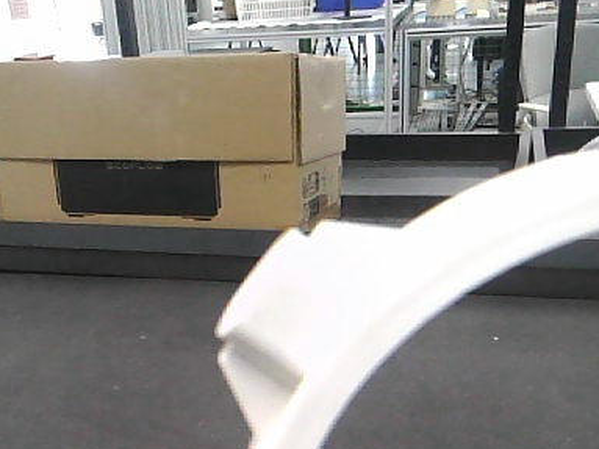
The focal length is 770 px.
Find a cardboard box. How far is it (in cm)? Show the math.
Position in the image: (179, 140)
Edge pixels: (159, 57), (159, 224)
Size in the image = 224 - 57 = 167 px
Real size ≈ 21.6 cm
Depth = focal length · real size / size in the image = 770 · 21.6 / 167 = 99.6 cm
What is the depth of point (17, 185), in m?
1.093
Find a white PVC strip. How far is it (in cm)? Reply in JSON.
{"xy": [335, 296], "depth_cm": 9.0}
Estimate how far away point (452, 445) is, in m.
0.678
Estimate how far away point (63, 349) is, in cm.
89.9
